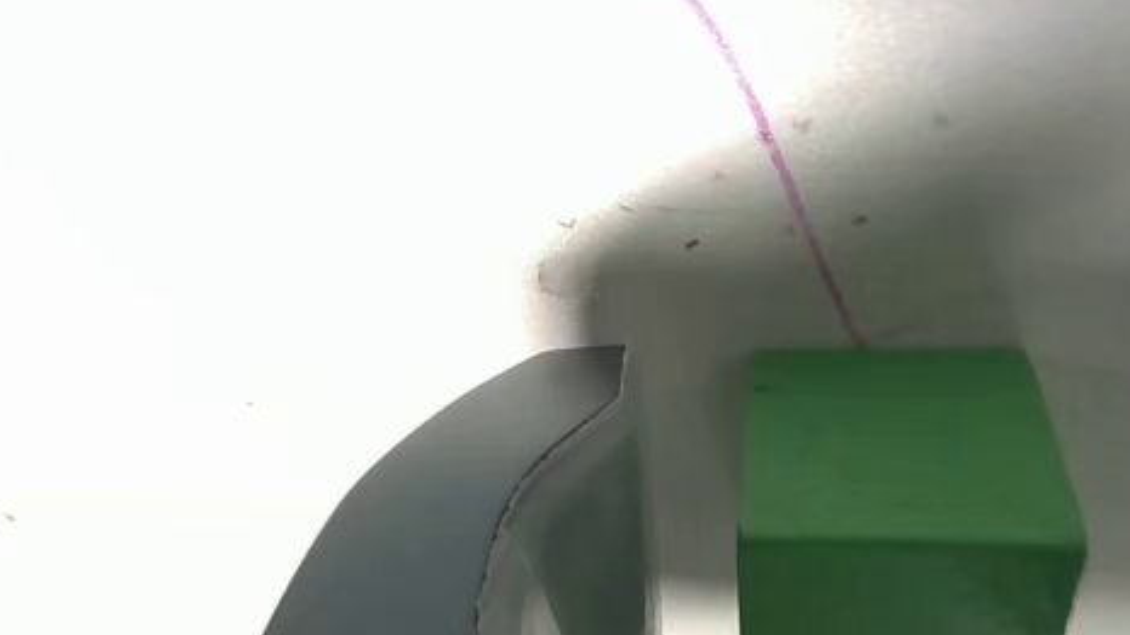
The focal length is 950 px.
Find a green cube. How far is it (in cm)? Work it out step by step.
Location: (910, 515)
Edge pixels: (740, 544), (1085, 544)
Apparent size = 1085 - 740 = 345 px
True size ≈ 3.9 cm
Distance = focal length · true size / apparent size = 950 · 3.9 / 345 = 10.7 cm
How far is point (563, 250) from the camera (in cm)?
13.6
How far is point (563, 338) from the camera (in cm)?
14.6
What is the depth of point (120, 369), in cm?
16.3
